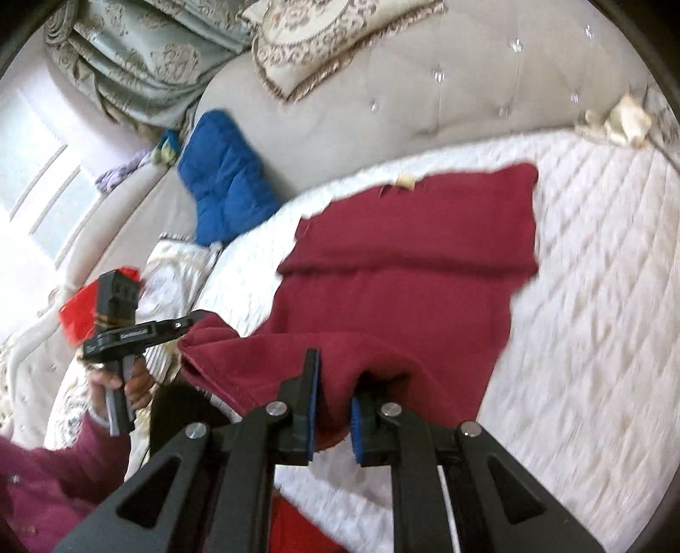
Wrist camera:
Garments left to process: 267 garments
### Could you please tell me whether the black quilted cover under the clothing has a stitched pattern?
The quilted cover is actually white, and it does have a stitched pattern.

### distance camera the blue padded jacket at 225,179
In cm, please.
76.1

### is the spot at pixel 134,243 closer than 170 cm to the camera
yes

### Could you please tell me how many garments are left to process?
267 garments

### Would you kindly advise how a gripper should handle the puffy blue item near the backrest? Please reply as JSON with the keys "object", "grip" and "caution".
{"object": "puffy blue item", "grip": "pinch a soft edge or corner gently", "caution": "lift slowly so the fabric does not slip or snag"}

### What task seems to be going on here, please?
Folding a piece of clothing

